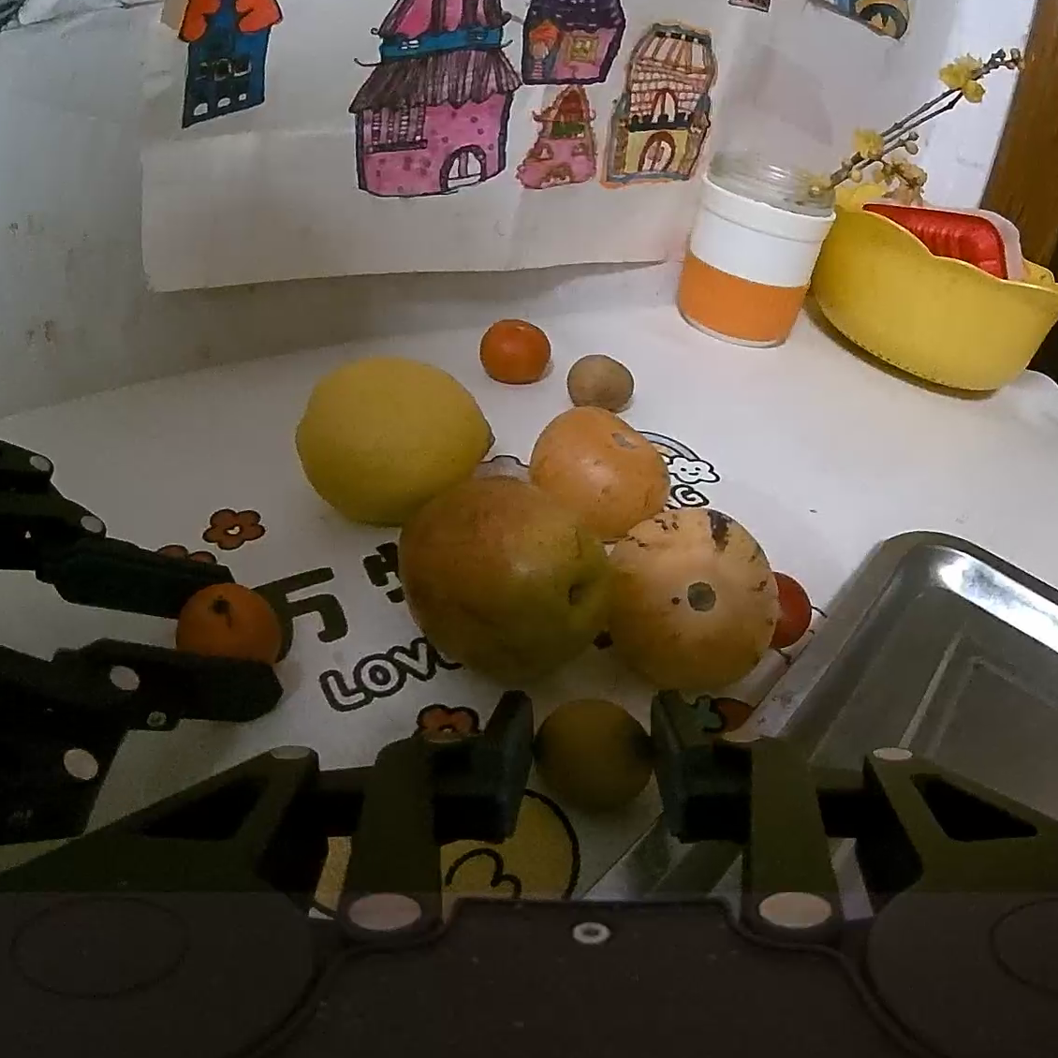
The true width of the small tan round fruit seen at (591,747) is 2.8 centimeters.
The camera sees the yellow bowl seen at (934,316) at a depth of 37.3 centimeters.
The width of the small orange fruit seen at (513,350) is 3.3 centimeters.
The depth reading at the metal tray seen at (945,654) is 23.1 centimeters.
